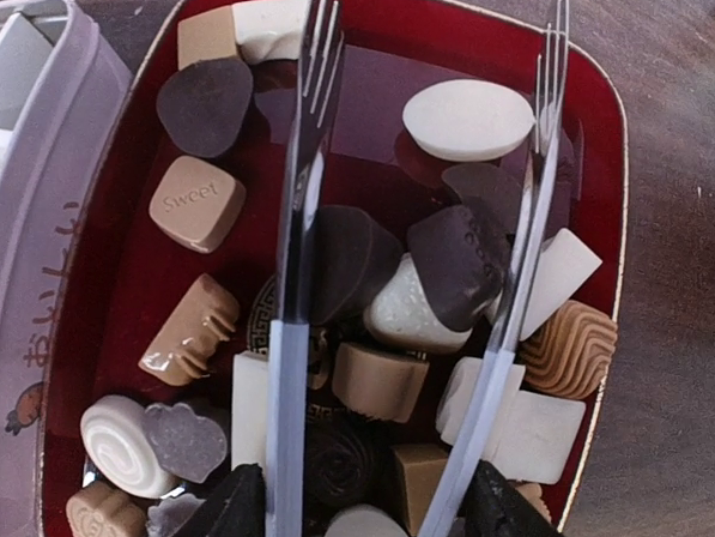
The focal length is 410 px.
<question>Taking depth into account, what's the distance between the surface at x=108, y=218 and the surface at x=588, y=127?
a) 6.8 inches b) 3.9 inches</question>
<answer>a) 6.8 inches</answer>
<question>Of the surface at x=588, y=127 and the surface at x=534, y=422, which lies nearer to the camera?
a) the surface at x=534, y=422 b) the surface at x=588, y=127</question>
<answer>a) the surface at x=534, y=422</answer>
<question>In the actual world, the surface at x=325, y=535 is how far from the surface at x=534, y=422?
a) 4.0 inches b) 2.6 inches</question>
<answer>b) 2.6 inches</answer>
<question>What is the Euclidean distance between the surface at x=242, y=107 and the surface at x=113, y=253?
a) 5.2 inches b) 2.5 inches c) 1.2 inches d) 0.6 inches</question>
<answer>b) 2.5 inches</answer>
<question>how far away is the surface at x=438, y=6 from the camera in this shot
a) 4.7 inches b) 7.2 inches</question>
<answer>a) 4.7 inches</answer>
<question>Depth to the surface at x=113, y=253, please.
a) 4.6 inches b) 2.3 inches</question>
<answer>a) 4.6 inches</answer>
<question>Tell me how far into the scene the surface at x=325, y=535 sits, measured from the camera.
a) 0.9 inches b) 1.8 inches c) 3.8 inches</question>
<answer>c) 3.8 inches</answer>
